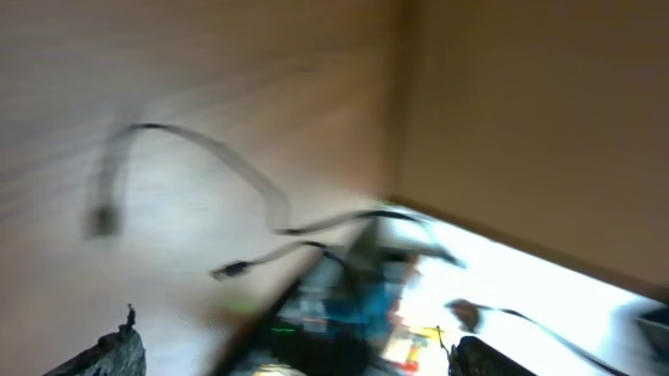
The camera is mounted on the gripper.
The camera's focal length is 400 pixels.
- Operator check: the small plug at (236, 268) left or right of TCP?
- Looks like left.
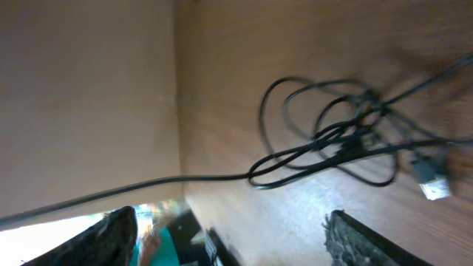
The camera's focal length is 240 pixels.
- Operator check: the small plug at (431, 172) left or right of TCP?
- Looks like right.
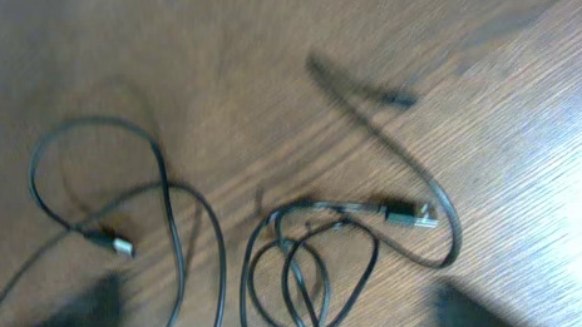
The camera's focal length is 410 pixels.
- Operator check: the small plug at (405, 213) left or right of TCP?
- Looks like right.
